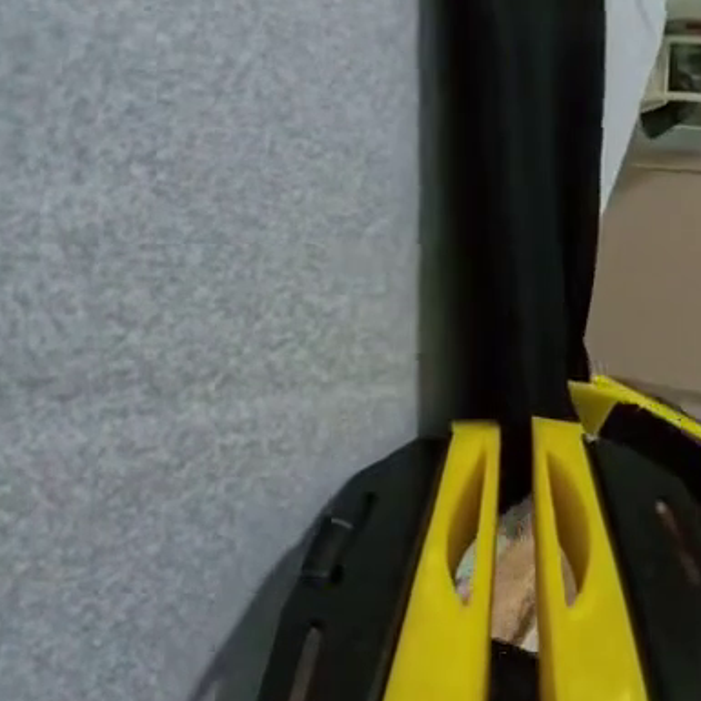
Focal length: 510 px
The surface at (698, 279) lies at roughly 2.3 m from the camera.
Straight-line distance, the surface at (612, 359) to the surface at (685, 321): 0.5 m.
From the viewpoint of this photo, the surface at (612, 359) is 2.7 m away.
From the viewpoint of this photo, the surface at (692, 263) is 2.3 m away.
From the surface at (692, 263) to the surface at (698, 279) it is 0.1 m.
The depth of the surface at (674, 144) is 2.3 m.
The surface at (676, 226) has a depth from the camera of 2.4 m.
